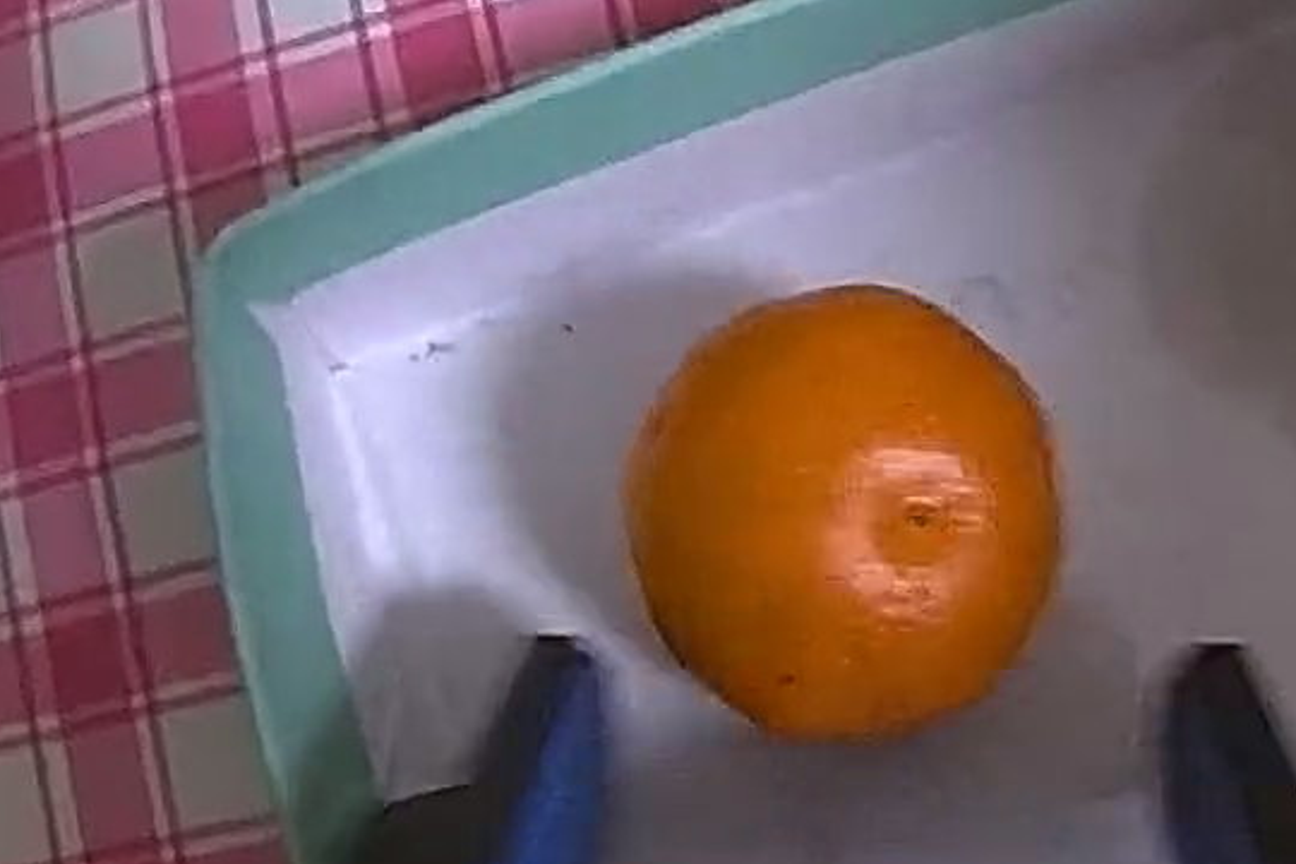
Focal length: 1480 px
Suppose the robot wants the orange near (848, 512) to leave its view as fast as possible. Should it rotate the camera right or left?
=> Left
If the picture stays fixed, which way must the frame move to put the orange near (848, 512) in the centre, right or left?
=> Right
